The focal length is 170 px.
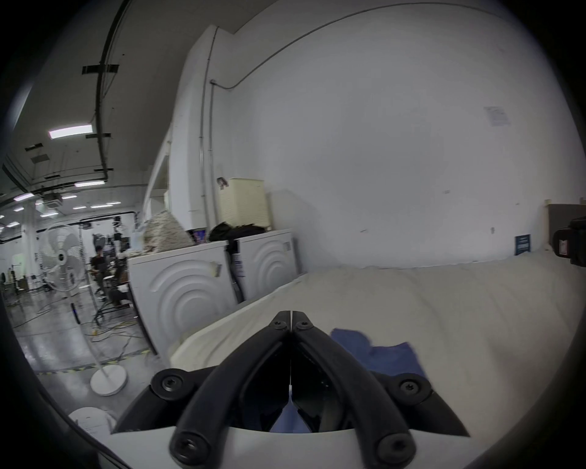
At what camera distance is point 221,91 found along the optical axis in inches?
74.37

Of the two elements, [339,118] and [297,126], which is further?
[297,126]

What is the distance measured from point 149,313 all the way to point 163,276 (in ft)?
0.629

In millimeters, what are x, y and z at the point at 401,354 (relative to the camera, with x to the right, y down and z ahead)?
(277, 307, 321)

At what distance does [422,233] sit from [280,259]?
1.058 metres

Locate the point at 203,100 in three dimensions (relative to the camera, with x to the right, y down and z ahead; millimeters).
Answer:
(-1214, -1816, 1678)

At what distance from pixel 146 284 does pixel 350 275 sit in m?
1.110

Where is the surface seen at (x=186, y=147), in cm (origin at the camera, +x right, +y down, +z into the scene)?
(-120.7, -99.4, 156.8)

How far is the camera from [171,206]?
200.3 centimetres

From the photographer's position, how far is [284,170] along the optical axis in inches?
62.93

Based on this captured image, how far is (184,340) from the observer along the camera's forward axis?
518mm

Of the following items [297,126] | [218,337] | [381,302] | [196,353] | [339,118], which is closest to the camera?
[196,353]

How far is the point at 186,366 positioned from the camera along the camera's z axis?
0.376 meters

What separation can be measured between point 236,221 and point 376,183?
3.638 feet

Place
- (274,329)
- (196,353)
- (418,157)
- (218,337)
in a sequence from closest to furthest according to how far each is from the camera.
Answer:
(274,329), (196,353), (218,337), (418,157)

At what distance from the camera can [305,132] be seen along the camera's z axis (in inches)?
54.57

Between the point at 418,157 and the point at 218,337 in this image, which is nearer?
the point at 218,337

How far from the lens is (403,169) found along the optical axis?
38.74 inches

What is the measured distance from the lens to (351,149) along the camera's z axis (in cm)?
118.1

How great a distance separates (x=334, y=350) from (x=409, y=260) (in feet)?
4.131

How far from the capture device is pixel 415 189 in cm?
95.7

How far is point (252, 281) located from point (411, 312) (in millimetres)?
913

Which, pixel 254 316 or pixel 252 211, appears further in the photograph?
pixel 252 211
